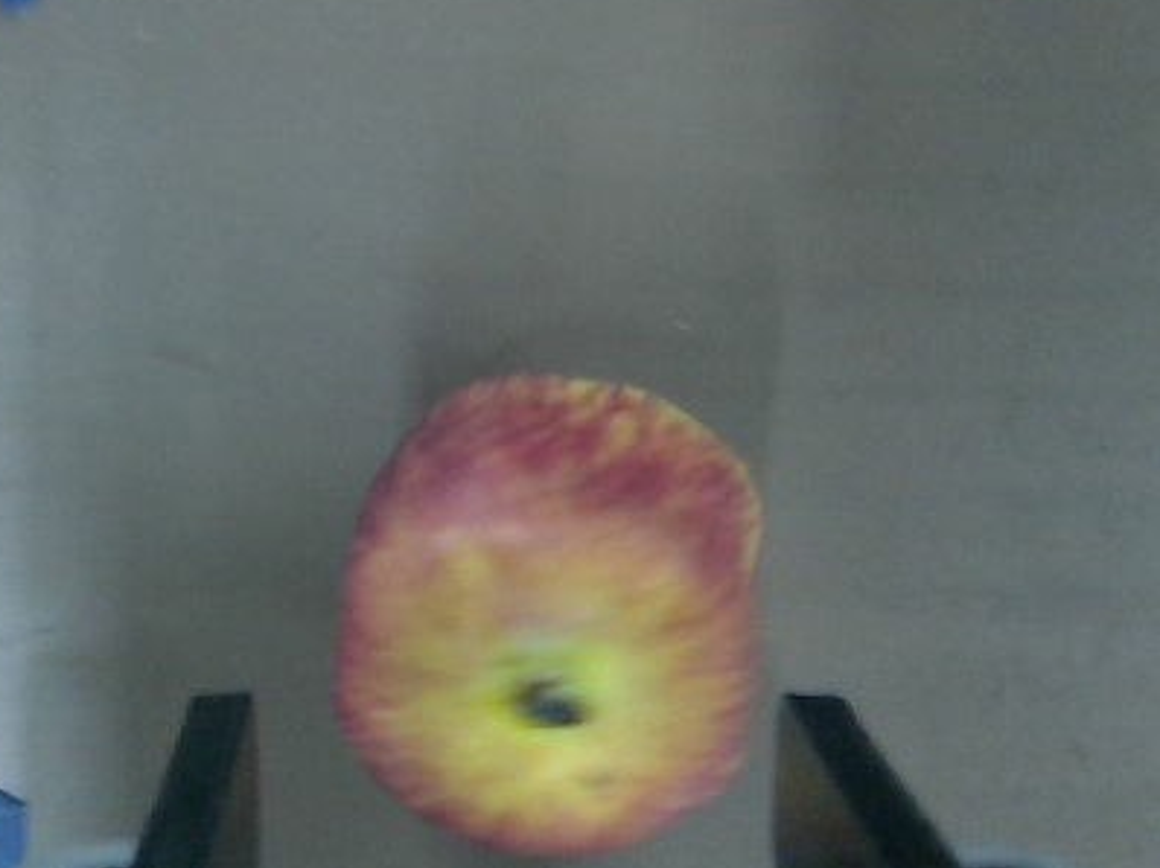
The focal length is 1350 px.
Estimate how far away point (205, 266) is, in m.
0.24
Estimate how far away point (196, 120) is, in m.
0.24
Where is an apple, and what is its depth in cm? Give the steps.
Location: (546, 642)
Opposite edges: (525, 852), (575, 380)
Size in pixels = √((575 - 525)² + (852 - 380)²) = 475 px
True size ≈ 6.1 cm
Depth = focal length × true size / size in pixels = 1350 × 6.1 / 475 = 17.3 cm
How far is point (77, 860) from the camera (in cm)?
24.7
